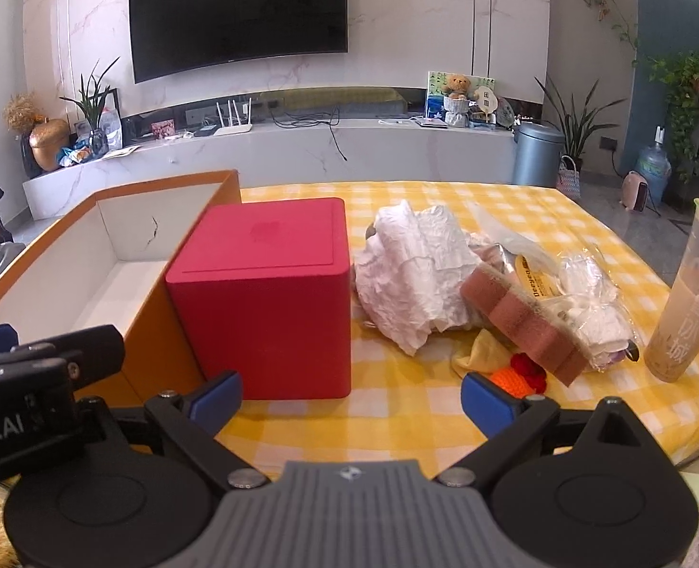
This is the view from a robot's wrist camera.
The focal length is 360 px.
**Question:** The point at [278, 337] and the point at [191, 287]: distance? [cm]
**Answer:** Roughly 6.4 centimetres

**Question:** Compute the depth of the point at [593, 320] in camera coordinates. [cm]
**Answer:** Roughly 25.2 centimetres

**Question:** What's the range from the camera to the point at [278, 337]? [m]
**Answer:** Roughly 0.224 metres

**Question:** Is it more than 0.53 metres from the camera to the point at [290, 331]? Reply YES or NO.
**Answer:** NO

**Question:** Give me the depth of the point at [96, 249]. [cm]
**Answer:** Roughly 37.6 centimetres

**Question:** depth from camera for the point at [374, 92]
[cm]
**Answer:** Roughly 169.6 centimetres

